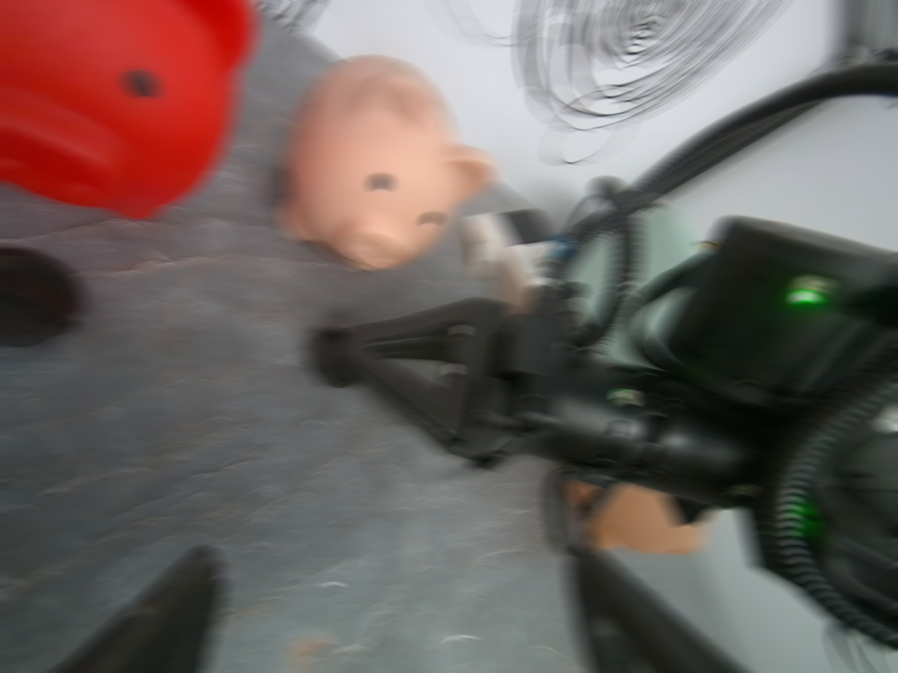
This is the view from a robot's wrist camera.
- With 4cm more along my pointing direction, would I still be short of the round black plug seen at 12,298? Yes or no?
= Yes
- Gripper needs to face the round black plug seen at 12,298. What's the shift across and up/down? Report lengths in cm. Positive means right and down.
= -13.5, -4.0
